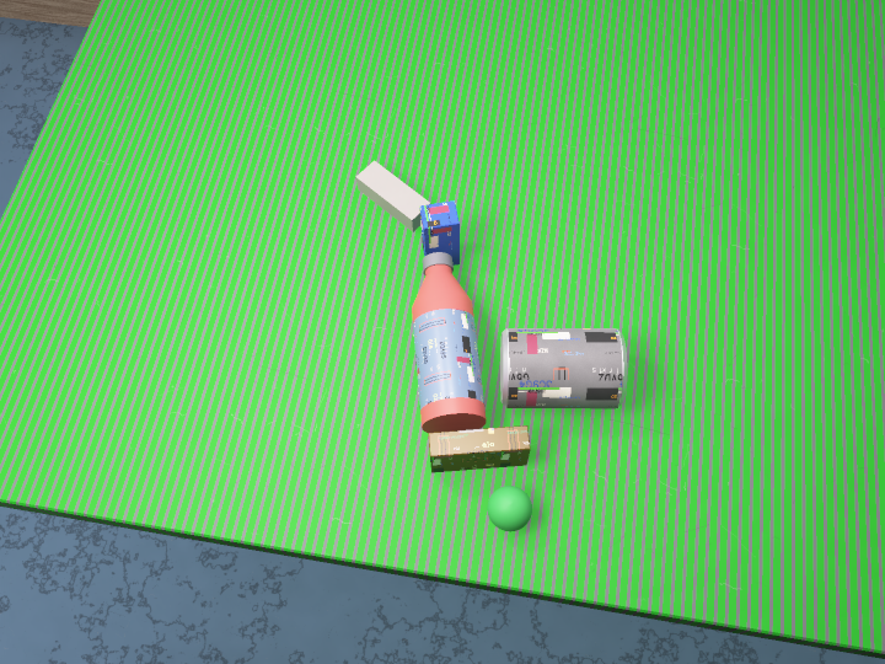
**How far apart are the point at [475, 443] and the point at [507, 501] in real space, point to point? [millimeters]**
57mm.

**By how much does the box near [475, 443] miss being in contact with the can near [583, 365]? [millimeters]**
23mm.

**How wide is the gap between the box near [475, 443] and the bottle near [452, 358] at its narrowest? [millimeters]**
12mm.

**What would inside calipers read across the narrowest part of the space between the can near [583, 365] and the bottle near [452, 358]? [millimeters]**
16mm.

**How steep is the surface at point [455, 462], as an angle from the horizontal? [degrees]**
90°.

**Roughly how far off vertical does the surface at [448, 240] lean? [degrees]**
0°.

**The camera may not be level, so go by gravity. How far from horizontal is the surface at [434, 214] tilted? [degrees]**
0°.

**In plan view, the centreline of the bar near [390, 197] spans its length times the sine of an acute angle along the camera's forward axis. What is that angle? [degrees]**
42°.

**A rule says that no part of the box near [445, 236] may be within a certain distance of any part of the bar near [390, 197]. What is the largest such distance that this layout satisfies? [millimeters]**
22mm.

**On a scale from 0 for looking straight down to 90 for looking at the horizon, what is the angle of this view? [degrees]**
25°.

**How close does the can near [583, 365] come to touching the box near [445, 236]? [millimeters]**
104mm.

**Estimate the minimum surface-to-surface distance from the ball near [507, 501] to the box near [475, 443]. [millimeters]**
24mm.

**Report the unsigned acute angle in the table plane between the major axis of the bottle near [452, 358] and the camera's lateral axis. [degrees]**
85°.

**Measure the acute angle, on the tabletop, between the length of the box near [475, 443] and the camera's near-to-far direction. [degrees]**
88°.

